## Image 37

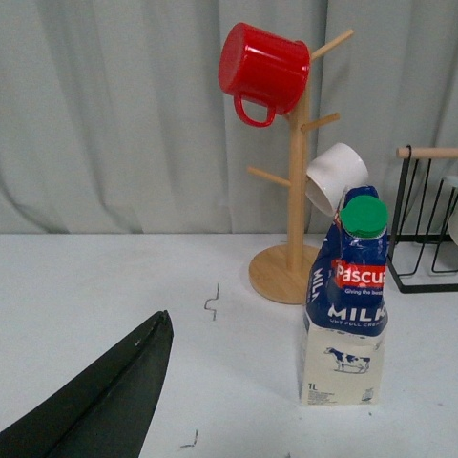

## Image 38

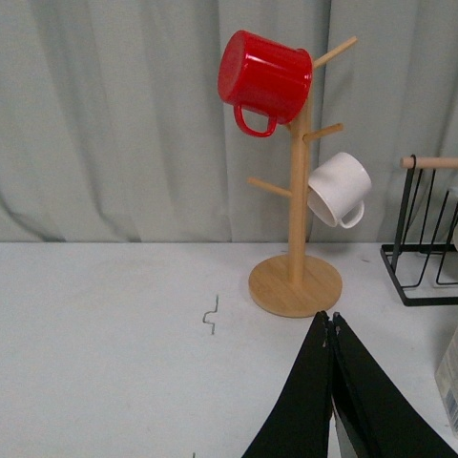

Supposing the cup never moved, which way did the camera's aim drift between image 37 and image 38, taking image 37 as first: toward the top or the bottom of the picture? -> The top.
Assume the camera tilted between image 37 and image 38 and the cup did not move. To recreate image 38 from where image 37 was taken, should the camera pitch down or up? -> Up.
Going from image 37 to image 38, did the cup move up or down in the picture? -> Down.
